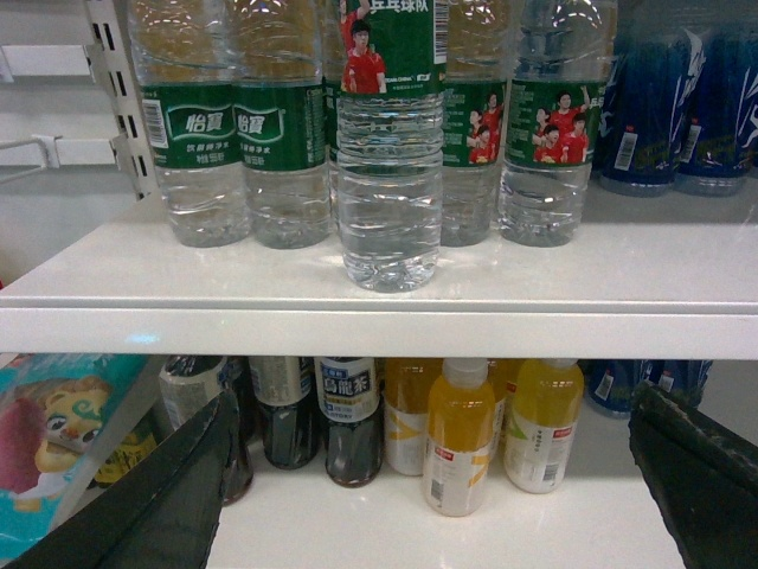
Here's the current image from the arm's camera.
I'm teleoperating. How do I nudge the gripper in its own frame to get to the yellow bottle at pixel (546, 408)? right: 143 millimeters / down: 260 millimeters / forward: 270 millimeters
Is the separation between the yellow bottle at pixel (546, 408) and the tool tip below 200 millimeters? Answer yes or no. no
